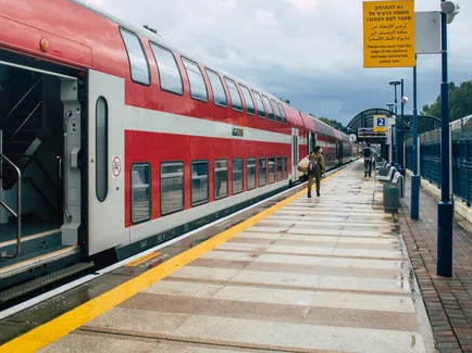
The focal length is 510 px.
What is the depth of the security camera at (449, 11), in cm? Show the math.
Edge pixels: (450, 0), (450, 24)
Physical size ≈ 31.3 cm
Apparent size = 24 - 0 = 24 px
Depth = focal length · physical size / apparent size = 510 · 31.3 / 24 = 665.1 cm
